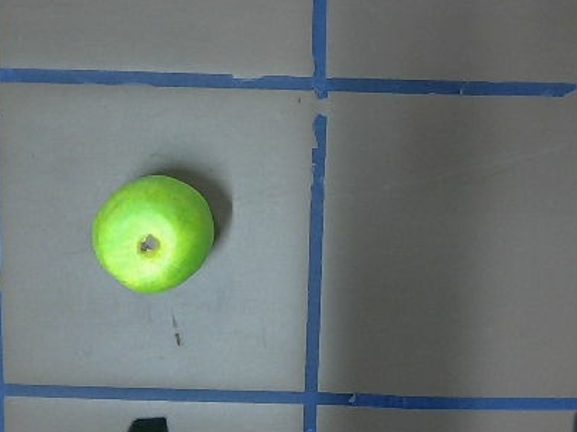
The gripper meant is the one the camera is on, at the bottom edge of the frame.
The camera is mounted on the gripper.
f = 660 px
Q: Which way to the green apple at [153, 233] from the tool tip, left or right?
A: left
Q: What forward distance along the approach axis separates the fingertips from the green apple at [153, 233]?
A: 26.4 cm.
